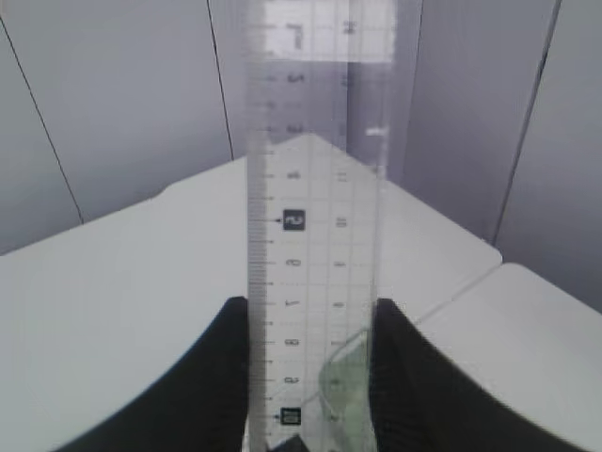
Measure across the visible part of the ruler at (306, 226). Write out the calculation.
True size: about 3.1 cm
Endpoints: (248, 226), (378, 226)
Size in the image = 378 - 248 = 130 px
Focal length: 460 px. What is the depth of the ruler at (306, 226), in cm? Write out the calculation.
Distance from the camera = focal length * true size / size in the image = 460 * 3.1 / 130 = 11.0 cm
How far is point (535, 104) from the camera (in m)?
0.924
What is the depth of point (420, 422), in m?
0.075
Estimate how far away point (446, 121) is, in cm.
115.7
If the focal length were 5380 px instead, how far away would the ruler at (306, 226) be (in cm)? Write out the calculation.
Distance from the camera = focal length * true size / size in the image = 5380 * 3.1 / 130 = 128.3 cm
